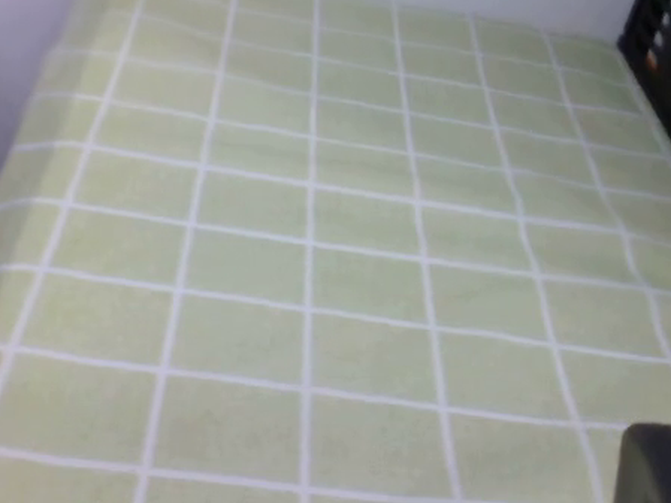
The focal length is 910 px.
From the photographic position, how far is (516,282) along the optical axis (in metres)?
0.386

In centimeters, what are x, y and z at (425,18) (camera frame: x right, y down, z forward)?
(5.8, -15.1, 58.9)

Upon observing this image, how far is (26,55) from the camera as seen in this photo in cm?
60.9

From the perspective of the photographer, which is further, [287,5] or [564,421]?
[287,5]

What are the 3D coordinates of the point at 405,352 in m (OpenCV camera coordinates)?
(0.026, 0.038, 0.339)

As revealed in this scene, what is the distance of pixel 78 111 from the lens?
42.4 centimetres

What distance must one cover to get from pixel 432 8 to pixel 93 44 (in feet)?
0.767

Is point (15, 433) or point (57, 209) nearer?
point (15, 433)

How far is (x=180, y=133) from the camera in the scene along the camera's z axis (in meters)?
0.427

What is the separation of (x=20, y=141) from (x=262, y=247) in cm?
12.3

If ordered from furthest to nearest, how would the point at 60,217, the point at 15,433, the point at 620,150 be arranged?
the point at 620,150 > the point at 60,217 > the point at 15,433

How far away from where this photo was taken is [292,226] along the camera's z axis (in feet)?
1.272

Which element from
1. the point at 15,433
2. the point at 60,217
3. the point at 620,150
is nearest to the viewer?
the point at 15,433

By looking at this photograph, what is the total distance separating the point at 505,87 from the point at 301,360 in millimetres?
273

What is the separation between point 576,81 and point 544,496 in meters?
0.329

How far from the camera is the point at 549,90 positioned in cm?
54.2

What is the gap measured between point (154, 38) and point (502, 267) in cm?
23.2

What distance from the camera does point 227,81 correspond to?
47.4 cm

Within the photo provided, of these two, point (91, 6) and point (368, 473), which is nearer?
point (368, 473)

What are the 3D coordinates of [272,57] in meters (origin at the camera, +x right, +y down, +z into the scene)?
(-0.035, -0.108, 0.505)

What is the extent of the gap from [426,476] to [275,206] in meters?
0.149

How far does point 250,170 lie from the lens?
415 mm

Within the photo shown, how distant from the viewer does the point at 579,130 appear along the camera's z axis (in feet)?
1.666
